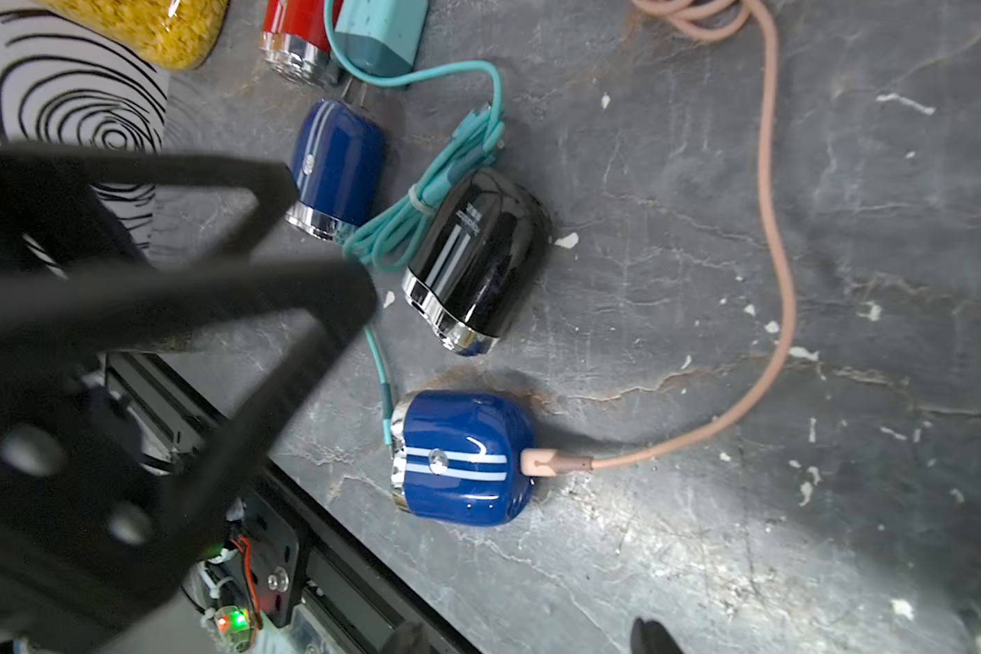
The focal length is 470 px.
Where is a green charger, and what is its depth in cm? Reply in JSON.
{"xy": [384, 12], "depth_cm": 23.2}
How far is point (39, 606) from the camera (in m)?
0.08
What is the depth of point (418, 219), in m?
0.24
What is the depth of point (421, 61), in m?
0.25
